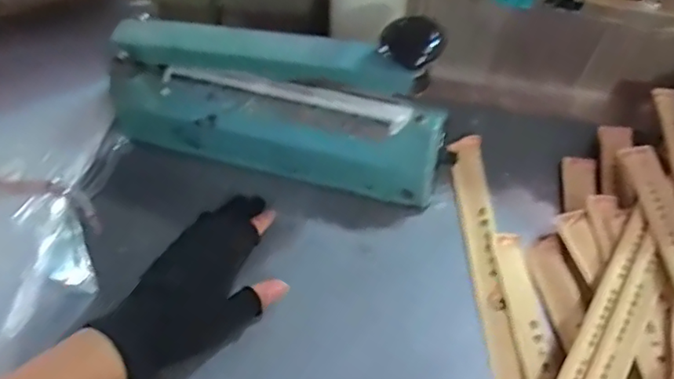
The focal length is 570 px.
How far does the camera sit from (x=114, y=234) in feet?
1.713

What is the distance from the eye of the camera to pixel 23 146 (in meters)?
0.530

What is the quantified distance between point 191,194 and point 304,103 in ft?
0.476

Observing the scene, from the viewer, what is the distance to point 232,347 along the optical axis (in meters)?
0.472

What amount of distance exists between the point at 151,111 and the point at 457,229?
0.951ft

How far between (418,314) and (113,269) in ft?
0.884

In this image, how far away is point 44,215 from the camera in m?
0.503

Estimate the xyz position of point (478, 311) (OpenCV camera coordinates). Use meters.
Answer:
(0.119, 0.103, 0.479)

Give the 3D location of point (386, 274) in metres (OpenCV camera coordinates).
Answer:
(0.043, 0.074, 0.499)

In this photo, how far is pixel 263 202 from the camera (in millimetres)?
524

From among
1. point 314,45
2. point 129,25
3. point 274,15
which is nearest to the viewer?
point 314,45

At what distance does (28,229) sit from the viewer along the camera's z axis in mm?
494

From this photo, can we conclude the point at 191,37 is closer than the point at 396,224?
Yes

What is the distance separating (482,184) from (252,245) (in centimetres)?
21.8

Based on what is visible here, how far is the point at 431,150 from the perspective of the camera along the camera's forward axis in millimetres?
477

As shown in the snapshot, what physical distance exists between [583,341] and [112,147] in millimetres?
448

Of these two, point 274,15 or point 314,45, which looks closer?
point 314,45

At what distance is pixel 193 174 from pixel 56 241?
132 mm

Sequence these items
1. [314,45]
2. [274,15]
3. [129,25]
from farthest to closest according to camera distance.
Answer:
[274,15] → [129,25] → [314,45]

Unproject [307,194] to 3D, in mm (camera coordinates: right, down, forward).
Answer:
(-28, 5, 545)

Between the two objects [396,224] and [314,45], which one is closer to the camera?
[314,45]

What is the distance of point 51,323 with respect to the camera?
47.8 cm

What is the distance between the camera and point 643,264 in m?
0.456
